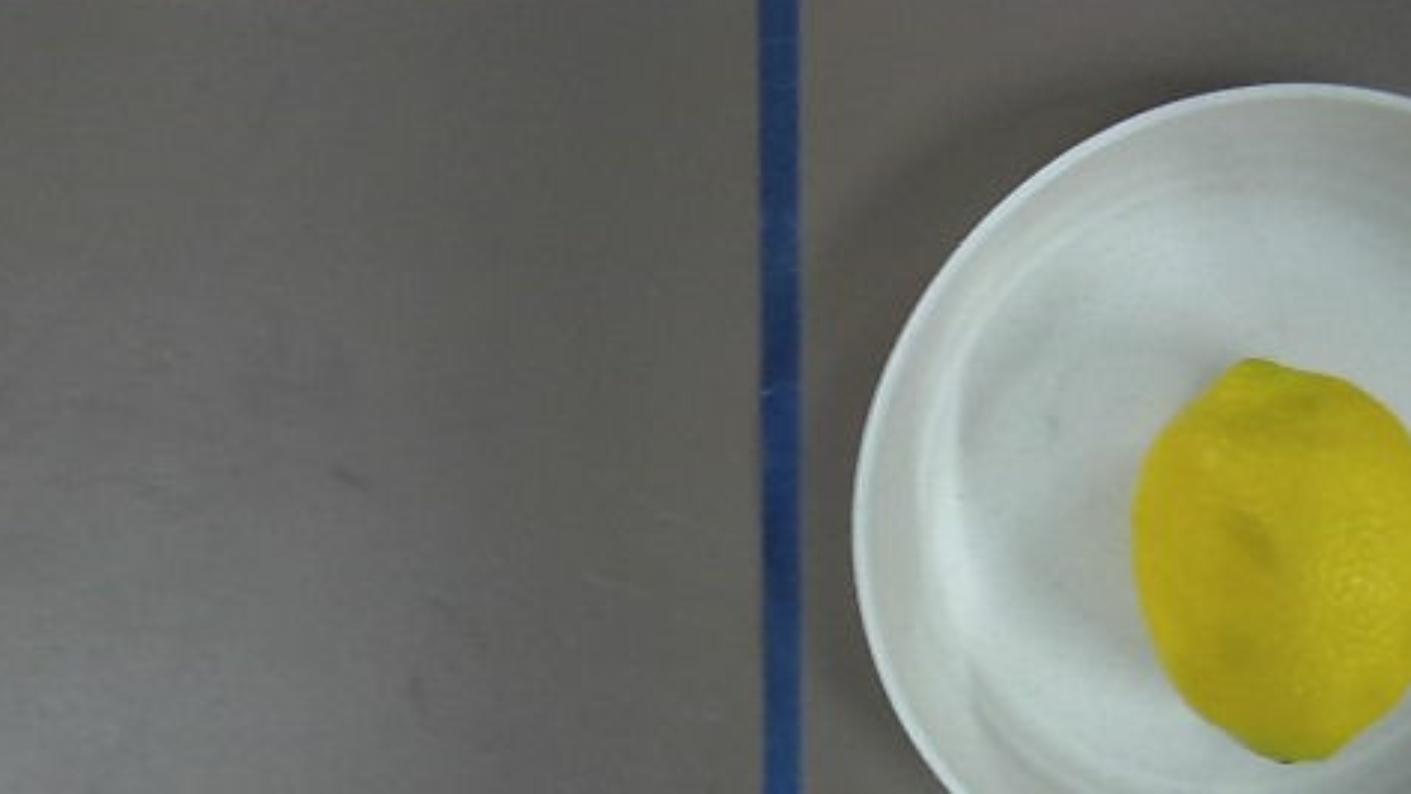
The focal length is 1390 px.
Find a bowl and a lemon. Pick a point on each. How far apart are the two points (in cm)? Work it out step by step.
Bowl: pixel (1349, 231), depth ≈ 33.7 cm
Lemon: pixel (1290, 544), depth ≈ 28.7 cm
Gap across the image ≈ 8.1 cm
Depth gap = 33.7 − 28.7 = 5.0 cm
Straight-line distance = √(gap across the image² + depth gap²) = √(8.1² + 5.0²) = 9.5 cm
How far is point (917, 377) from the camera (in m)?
0.330
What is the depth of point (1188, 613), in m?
0.304
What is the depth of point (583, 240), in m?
0.342
